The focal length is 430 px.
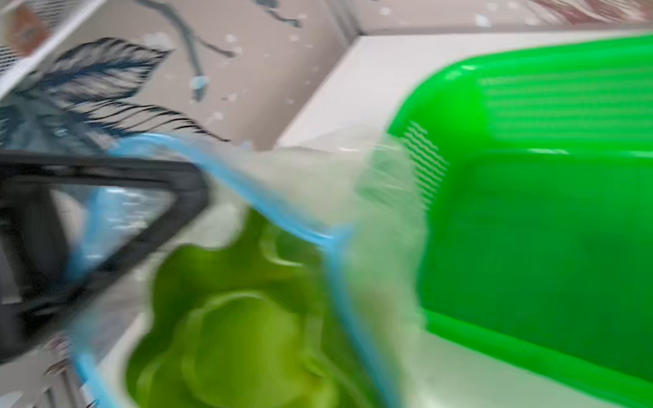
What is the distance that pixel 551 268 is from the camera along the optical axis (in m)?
0.376

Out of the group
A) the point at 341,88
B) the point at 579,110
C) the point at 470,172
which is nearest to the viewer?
the point at 579,110

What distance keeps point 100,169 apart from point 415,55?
1.972 ft

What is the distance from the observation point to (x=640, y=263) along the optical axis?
34.4 centimetres

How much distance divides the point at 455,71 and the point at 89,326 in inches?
15.71

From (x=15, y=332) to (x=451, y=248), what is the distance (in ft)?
1.234

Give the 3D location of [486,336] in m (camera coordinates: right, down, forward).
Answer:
(0.104, 0.080, 0.284)

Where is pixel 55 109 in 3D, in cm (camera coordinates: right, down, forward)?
(-37.0, -12.0, 57.5)

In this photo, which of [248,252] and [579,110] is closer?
[248,252]

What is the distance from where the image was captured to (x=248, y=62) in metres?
0.741

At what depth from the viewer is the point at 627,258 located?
1.151ft

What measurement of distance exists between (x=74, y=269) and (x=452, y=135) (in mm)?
406

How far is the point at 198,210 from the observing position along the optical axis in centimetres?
16.2

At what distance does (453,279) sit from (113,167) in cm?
34.0

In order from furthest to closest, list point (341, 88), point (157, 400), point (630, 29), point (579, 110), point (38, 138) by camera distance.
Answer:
point (341, 88)
point (38, 138)
point (630, 29)
point (579, 110)
point (157, 400)

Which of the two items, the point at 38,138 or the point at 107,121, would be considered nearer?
the point at 38,138

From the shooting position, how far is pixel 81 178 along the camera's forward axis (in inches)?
5.88

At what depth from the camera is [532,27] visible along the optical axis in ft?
2.014

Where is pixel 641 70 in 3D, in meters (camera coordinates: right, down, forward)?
(0.251, -0.100, 0.351)

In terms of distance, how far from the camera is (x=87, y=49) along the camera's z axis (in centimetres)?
58.2

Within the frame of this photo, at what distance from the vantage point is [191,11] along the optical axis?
0.659 meters

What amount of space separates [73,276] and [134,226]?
26mm

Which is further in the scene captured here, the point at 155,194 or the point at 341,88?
the point at 341,88
